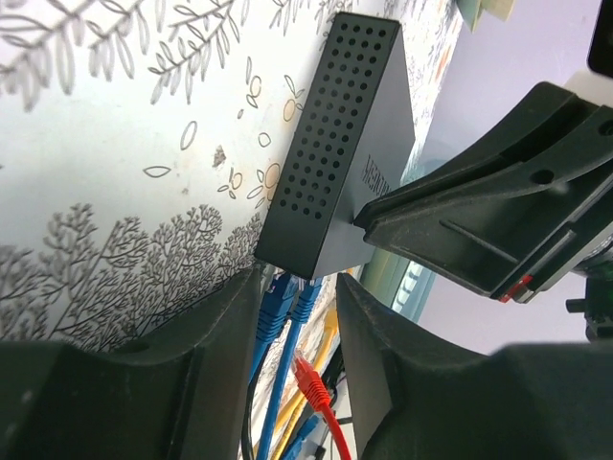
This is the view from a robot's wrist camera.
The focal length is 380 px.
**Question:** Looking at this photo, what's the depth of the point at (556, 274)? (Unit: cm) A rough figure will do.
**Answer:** Around 19 cm.

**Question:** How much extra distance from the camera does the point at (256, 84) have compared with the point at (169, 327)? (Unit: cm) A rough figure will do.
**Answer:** By about 2 cm.

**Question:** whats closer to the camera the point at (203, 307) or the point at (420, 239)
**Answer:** Should be the point at (203, 307).

